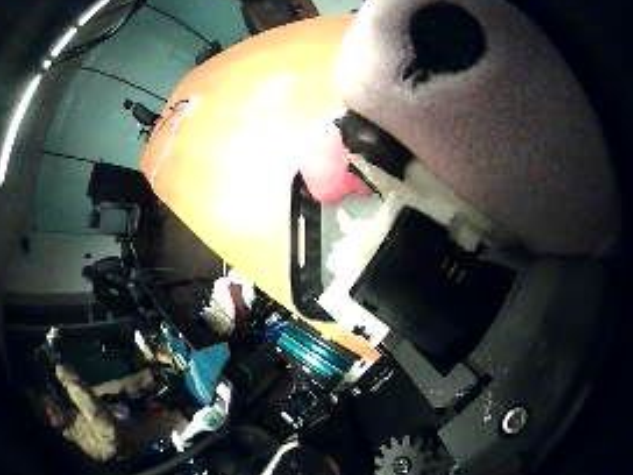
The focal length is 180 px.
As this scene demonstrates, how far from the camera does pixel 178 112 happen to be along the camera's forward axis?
0.95 m

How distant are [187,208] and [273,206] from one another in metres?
0.52

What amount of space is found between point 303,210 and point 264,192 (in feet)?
0.74

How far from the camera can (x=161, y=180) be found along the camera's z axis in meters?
0.88

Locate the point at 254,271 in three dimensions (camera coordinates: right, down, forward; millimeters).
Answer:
(-192, 105, 519)

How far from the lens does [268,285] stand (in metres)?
0.49

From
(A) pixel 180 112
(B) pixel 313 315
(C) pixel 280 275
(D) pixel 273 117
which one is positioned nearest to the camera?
(B) pixel 313 315

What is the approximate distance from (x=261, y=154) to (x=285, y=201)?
0.21 m

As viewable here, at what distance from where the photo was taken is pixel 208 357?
432 millimetres

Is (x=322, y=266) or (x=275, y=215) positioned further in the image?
(x=275, y=215)

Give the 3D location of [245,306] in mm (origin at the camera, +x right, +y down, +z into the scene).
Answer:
(-493, 482, 1112)

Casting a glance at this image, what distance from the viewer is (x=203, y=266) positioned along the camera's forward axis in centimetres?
187.6

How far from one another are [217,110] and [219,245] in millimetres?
716

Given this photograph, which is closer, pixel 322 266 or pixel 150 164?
pixel 322 266

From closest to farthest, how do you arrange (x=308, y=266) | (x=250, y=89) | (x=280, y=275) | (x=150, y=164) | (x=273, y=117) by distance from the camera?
(x=308, y=266) → (x=280, y=275) → (x=273, y=117) → (x=250, y=89) → (x=150, y=164)

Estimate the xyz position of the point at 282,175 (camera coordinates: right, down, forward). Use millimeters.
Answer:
(-100, -187, 508)

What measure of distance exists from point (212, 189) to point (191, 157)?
1.101ft

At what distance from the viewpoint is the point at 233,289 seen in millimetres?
1088

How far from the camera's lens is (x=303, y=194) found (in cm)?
36.9

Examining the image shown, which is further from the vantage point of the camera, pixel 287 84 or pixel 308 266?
pixel 287 84

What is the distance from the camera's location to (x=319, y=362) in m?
0.46

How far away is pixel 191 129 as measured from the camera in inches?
30.93

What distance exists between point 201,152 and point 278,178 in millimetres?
536
